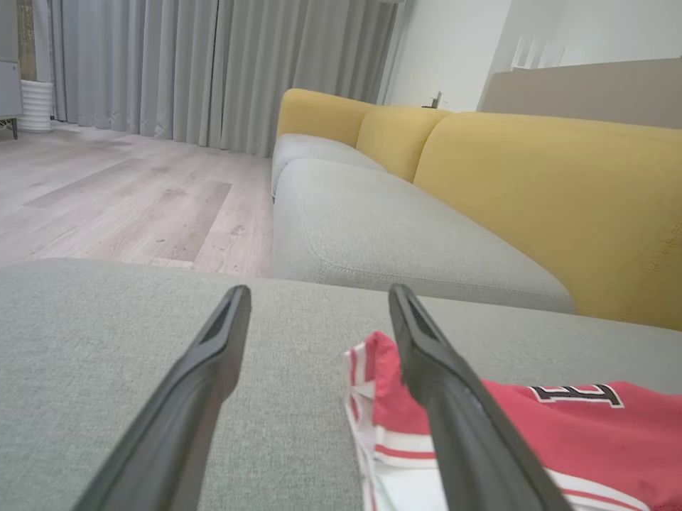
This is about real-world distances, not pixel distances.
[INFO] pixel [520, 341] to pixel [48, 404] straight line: 39.8 cm
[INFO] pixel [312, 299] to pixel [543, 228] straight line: 72.3 cm
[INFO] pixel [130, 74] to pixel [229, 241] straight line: 267.7 cm
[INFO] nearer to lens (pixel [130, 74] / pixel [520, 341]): Pixel [520, 341]
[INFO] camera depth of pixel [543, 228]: 85.8 cm
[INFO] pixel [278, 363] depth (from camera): 25.0 cm
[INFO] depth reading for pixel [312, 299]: 36.2 cm
